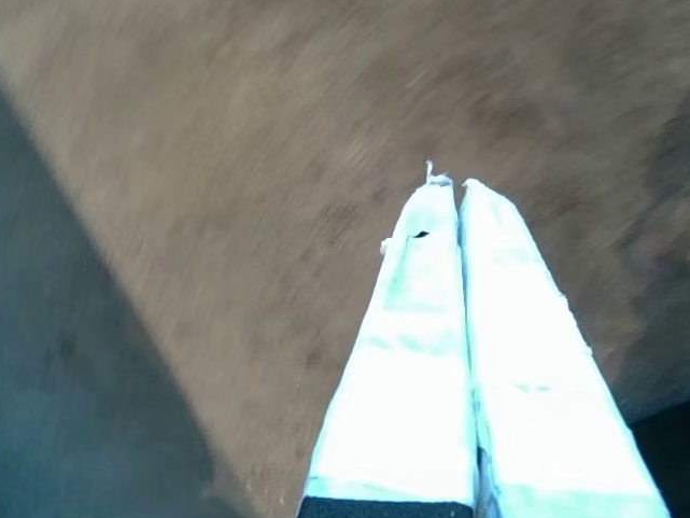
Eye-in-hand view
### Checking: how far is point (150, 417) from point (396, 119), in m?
around 0.316 m

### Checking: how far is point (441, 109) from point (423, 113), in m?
around 0.013 m

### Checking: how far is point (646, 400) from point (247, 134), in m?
around 0.370 m

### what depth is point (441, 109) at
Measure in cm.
around 48.7 cm

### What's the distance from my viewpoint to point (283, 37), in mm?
around 483 mm

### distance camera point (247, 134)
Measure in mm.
around 506 mm

